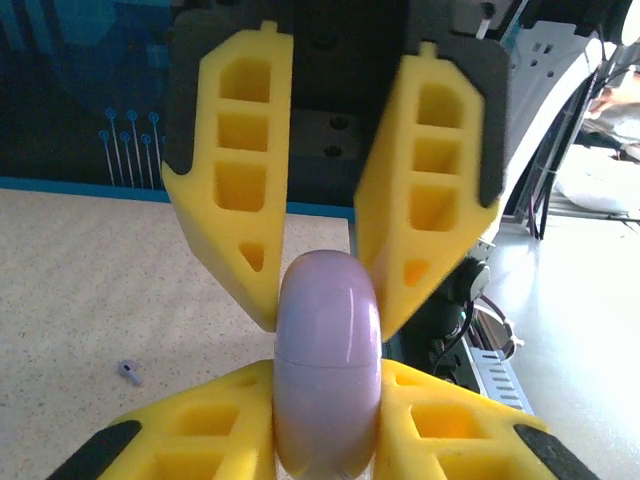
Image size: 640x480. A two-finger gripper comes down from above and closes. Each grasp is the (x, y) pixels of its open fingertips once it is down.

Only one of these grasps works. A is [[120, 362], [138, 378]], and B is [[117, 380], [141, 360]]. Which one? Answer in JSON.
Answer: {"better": "B", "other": "finger_hits_object"}

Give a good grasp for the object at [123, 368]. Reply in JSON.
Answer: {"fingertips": [[100, 386], [156, 364]]}

